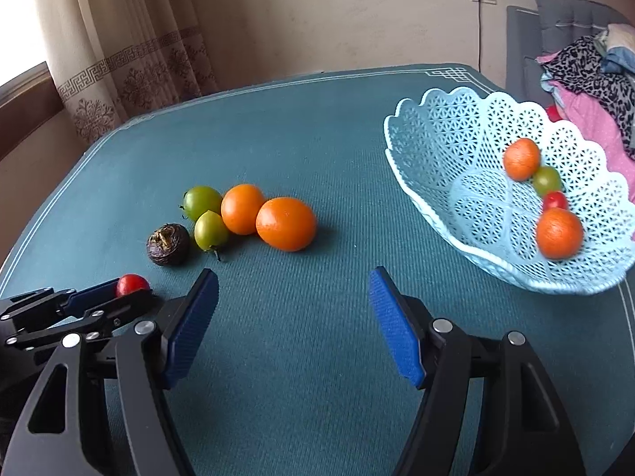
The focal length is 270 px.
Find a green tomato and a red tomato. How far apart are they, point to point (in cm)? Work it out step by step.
Green tomato: pixel (210, 231), depth ~ 20.0 cm
Red tomato: pixel (129, 283), depth ~ 17.2 cm
Difference in the image plane ~ 7.2 cm
Depth difference = 20.0 - 17.2 = 2.8 cm
Total distance = sqrt(difference in the image plane**2 + depth difference**2) = sqrt(7.2**2 + 2.8**2) = 7.7 cm
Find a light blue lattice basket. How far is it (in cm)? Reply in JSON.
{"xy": [448, 143], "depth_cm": 21.6}
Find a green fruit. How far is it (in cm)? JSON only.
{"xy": [201, 199], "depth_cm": 21.9}
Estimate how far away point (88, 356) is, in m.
0.060
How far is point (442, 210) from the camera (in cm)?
17.8
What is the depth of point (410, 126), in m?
0.200
